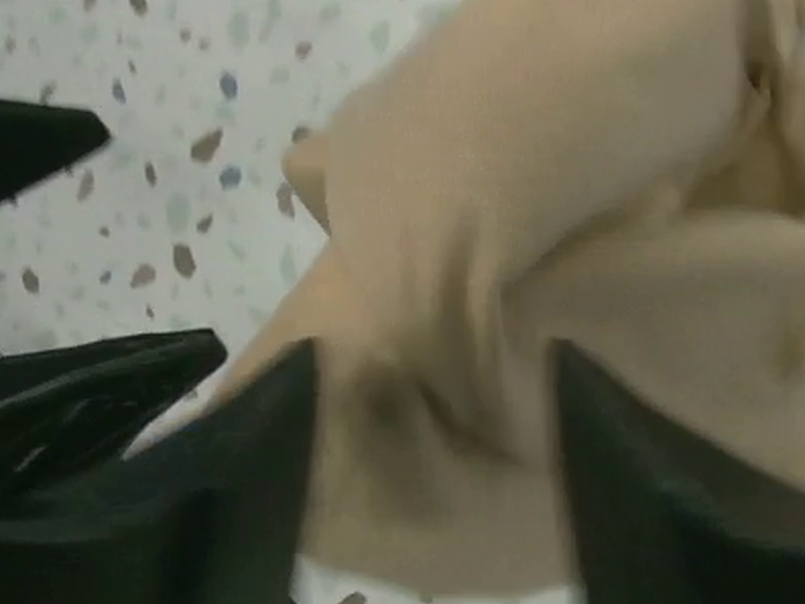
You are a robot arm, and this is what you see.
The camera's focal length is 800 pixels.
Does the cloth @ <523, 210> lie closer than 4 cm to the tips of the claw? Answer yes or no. No.
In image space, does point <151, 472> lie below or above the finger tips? Below.
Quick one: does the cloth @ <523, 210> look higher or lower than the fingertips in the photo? Higher.
